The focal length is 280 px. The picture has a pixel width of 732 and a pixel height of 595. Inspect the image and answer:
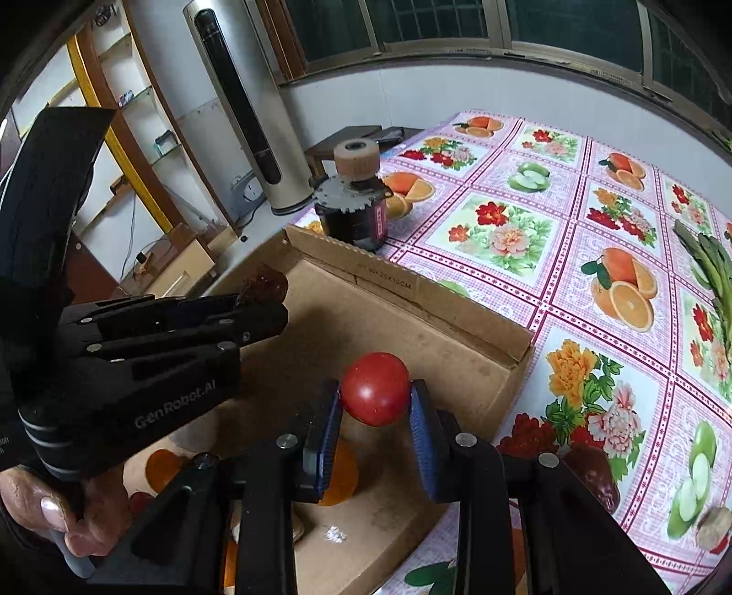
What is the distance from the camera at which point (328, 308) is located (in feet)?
0.68

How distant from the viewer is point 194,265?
4.557 ft

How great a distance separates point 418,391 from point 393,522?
0.08 metres

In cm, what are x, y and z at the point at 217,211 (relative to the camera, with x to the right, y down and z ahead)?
(-109.3, -72.1, 165.6)

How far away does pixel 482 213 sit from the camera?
0.24 meters

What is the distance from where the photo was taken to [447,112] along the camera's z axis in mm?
1005

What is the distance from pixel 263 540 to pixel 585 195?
376mm

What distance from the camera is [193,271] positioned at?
1400 mm

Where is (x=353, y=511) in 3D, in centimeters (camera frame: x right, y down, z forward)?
(-1.1, 10.4, 12.3)

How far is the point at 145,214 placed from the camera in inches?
50.89

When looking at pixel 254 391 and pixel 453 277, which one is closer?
pixel 254 391

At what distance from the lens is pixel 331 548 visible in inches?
4.36

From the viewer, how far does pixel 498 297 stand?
0.19 m

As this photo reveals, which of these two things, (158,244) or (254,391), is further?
(158,244)

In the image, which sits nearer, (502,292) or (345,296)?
(502,292)

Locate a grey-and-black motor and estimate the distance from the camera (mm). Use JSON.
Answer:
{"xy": [355, 211], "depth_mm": 196}

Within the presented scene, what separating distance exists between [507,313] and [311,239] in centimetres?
15.2

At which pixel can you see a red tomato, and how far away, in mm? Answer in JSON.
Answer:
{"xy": [375, 388], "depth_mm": 107}

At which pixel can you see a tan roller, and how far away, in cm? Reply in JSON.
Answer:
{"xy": [356, 160], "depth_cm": 17.5}

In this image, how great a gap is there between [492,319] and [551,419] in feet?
0.24
